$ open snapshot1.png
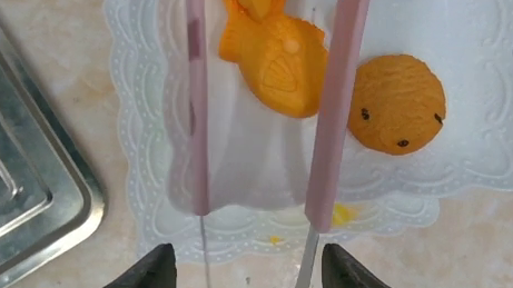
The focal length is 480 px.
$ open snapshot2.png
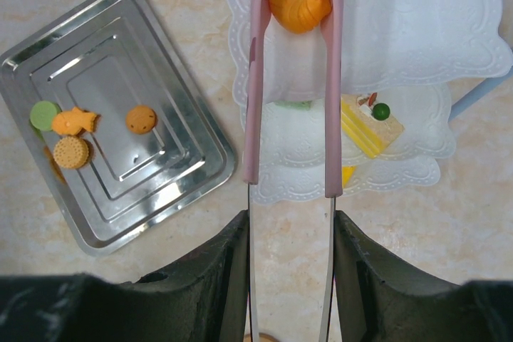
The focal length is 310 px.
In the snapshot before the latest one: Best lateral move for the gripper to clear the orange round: left.
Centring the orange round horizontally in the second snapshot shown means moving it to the right.
